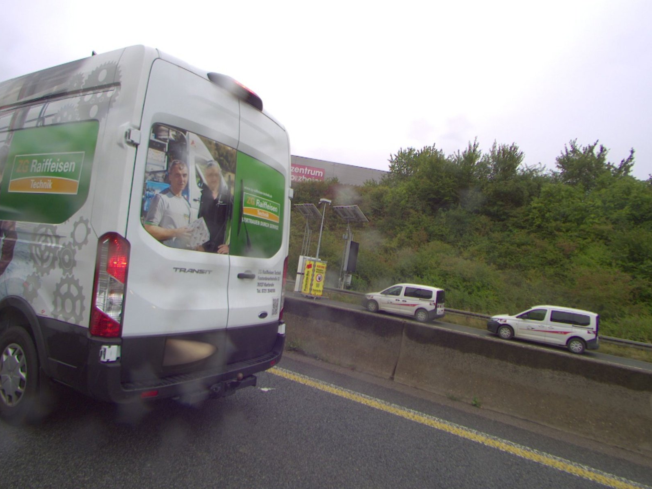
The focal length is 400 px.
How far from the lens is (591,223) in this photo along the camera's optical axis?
28354 mm

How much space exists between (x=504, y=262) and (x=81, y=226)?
98.0 feet

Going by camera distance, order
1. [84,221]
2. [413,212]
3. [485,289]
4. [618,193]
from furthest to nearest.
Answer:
[413,212], [618,193], [485,289], [84,221]

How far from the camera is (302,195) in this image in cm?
400

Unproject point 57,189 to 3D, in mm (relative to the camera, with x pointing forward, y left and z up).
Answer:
(2792, 1887, 369)

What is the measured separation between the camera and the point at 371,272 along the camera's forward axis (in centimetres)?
2975

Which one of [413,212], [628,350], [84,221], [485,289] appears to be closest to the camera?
[84,221]

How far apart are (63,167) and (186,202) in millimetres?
934

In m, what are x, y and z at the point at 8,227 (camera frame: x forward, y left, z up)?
(2.96, 2.38, 0.12)

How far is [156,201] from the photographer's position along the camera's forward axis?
8.20 ft

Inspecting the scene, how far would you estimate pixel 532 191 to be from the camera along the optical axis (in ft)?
109

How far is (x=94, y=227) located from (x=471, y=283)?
26.4m

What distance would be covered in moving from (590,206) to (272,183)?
31683 mm

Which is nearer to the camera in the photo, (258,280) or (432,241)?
(258,280)

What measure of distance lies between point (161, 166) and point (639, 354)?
23.0 m

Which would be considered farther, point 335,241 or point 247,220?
point 335,241

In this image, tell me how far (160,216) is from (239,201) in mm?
663

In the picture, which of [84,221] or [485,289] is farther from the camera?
[485,289]

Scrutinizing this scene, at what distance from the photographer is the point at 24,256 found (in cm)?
285

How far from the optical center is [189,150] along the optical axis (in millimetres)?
2673

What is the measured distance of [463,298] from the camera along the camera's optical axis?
24848 millimetres

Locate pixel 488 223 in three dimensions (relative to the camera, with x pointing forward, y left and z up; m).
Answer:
(32.63, -13.04, 1.60)

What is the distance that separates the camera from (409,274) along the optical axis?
2896 centimetres
